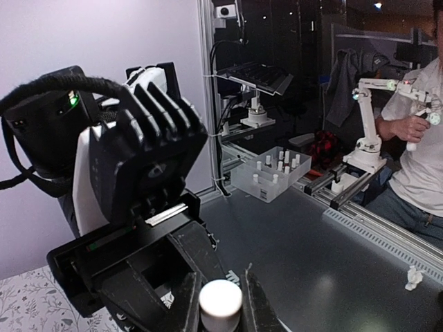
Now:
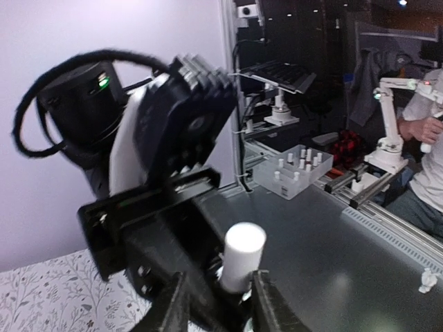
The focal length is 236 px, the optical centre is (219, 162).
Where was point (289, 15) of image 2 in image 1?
[264, 17]
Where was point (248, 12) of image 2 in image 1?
[226, 13]
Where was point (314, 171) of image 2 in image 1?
[293, 173]
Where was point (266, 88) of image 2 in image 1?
[243, 90]
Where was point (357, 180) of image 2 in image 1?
[336, 181]
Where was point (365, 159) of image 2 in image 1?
[344, 159]
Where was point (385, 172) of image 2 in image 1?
[364, 172]
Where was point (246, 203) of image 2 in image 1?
[224, 208]
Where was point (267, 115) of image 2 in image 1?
[243, 117]
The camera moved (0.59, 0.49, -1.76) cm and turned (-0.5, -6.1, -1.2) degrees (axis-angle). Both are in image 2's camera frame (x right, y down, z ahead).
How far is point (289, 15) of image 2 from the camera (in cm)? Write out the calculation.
In image 1: (264, 17)
Lens distortion: too large to triangulate
Depth by eye ≈ 296.0 cm
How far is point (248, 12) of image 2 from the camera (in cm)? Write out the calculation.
In image 1: (226, 13)
Lens distortion: too large to triangulate
Depth by eye ≈ 57.3 cm
